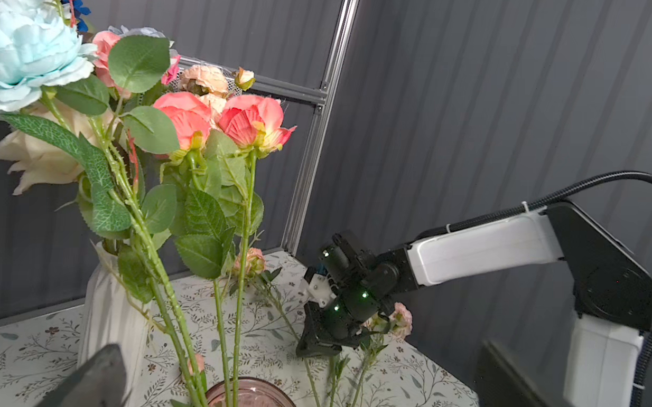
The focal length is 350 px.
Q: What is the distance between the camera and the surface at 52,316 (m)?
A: 0.62 m
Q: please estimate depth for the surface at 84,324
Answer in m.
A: 0.45 m
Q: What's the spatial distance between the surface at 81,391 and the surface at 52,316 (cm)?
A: 71 cm
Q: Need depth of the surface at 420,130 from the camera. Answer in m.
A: 0.87 m
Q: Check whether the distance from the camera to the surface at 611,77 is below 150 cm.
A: yes
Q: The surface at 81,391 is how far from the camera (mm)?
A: 78 mm
